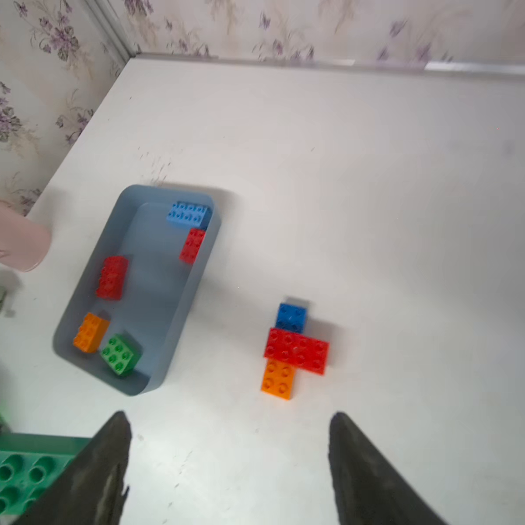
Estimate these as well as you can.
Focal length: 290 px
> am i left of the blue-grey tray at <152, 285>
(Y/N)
N.
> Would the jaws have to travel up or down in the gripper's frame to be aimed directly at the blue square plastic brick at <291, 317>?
Down.
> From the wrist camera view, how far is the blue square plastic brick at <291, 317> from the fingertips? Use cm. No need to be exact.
26 cm.
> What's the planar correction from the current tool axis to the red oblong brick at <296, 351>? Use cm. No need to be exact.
7 cm right / 13 cm down.
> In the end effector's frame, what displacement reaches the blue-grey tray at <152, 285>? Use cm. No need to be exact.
11 cm left / 14 cm down / 32 cm forward.
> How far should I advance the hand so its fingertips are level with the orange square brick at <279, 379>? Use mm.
172 mm.
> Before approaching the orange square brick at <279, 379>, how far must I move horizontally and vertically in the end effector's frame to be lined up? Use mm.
58 mm right / 164 mm down.
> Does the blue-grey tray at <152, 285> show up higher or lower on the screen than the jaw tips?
Higher.
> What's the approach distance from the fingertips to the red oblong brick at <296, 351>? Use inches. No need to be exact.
7 in.
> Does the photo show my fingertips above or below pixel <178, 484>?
Above.
